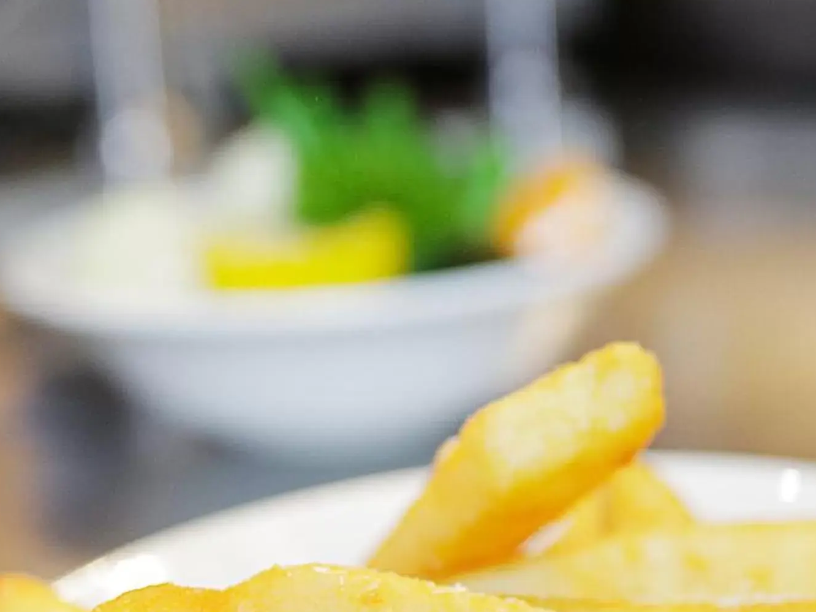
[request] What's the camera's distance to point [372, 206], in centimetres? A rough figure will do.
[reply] 68 cm
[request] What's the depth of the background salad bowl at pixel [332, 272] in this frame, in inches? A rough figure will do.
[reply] 24 in
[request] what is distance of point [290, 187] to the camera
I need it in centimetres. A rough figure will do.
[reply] 70 cm
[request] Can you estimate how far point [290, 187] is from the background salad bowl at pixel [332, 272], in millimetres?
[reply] 93 mm
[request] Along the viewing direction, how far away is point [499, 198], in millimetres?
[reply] 695 mm
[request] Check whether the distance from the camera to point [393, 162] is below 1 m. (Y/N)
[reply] Y
